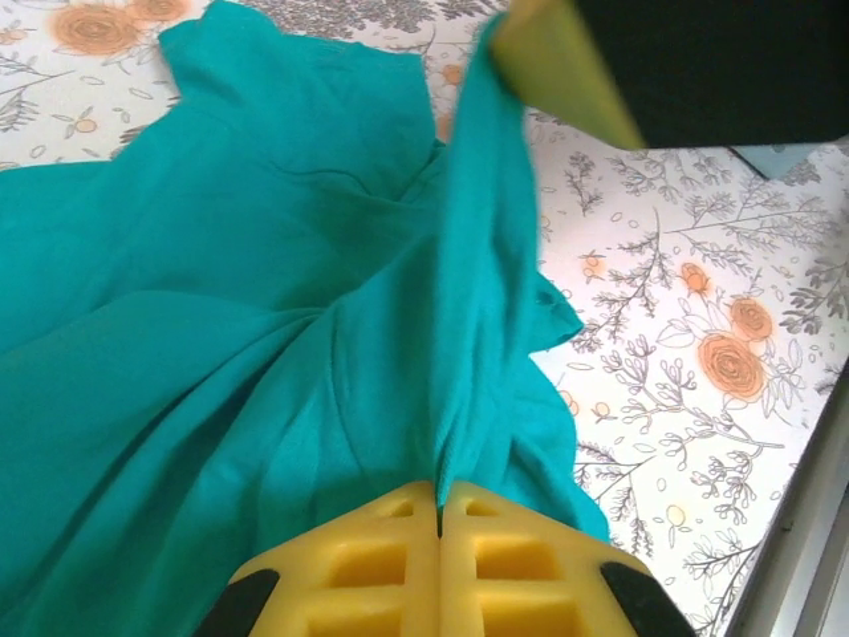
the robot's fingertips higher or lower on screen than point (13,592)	higher
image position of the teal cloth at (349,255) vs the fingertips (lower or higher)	higher
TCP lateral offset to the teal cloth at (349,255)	left: 3.8 cm
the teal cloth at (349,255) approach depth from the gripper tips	15.2 cm
